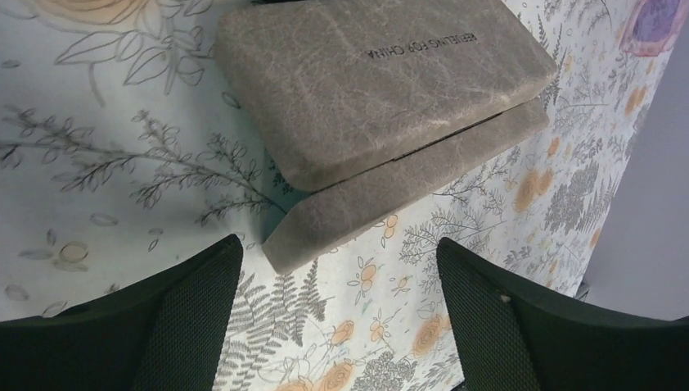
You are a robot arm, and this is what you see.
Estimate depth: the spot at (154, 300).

~8.2 centimetres

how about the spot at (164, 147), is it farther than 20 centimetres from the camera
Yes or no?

no

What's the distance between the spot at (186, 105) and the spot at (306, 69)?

~4.9 centimetres

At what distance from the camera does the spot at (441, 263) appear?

~14.3 centimetres

